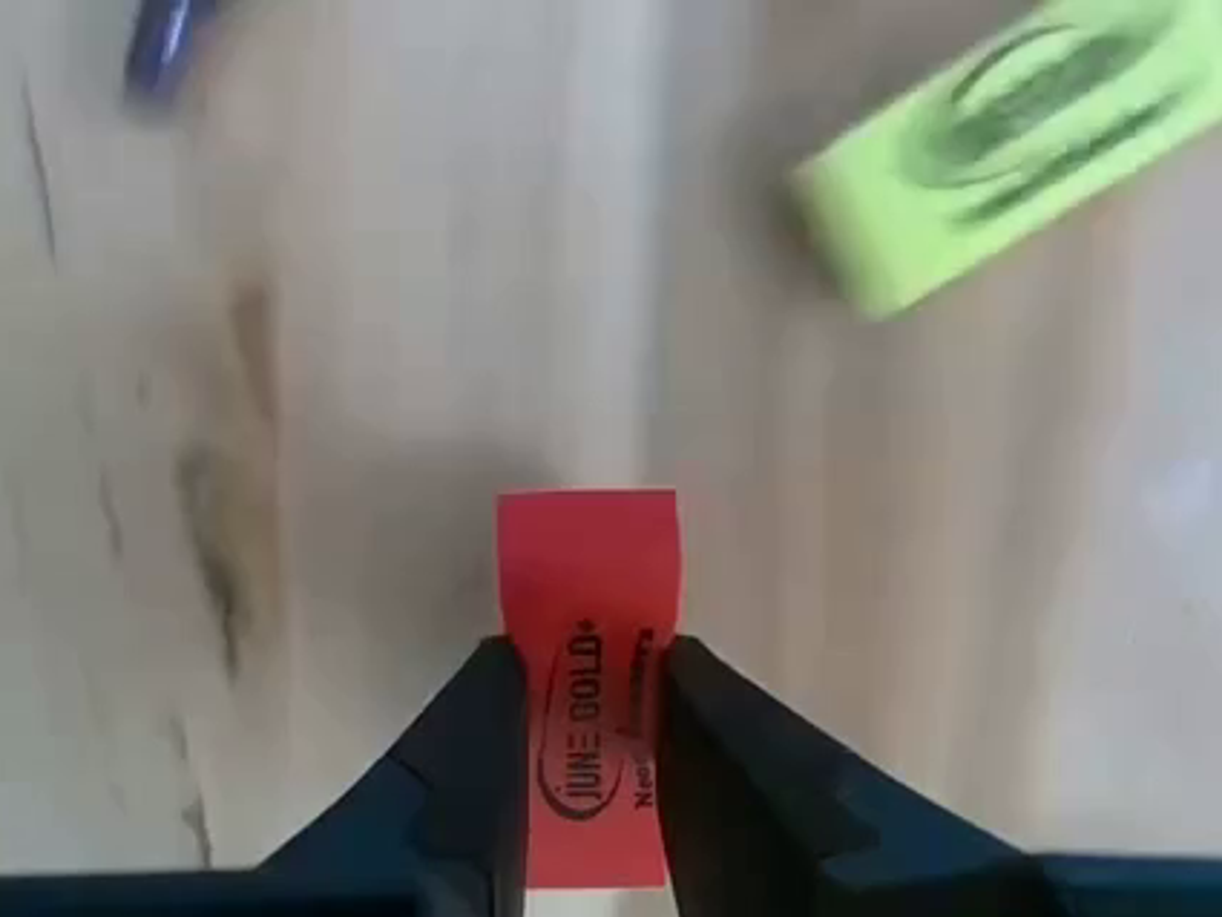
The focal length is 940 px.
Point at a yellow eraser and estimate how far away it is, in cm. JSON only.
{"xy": [1045, 142], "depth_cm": 9.9}
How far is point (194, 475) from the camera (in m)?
0.12
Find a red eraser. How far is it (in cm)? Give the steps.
Location: (585, 676)
Edge pixels: (589, 490), (589, 889)
Span in pixels = 889 - 490 = 399 px
Real span ≈ 4.6 cm
Distance from the camera = focal length × real span / span in pixels = 940 × 4.6 / 399 = 10.8 cm
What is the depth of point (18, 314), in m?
0.11
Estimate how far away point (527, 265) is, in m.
0.11
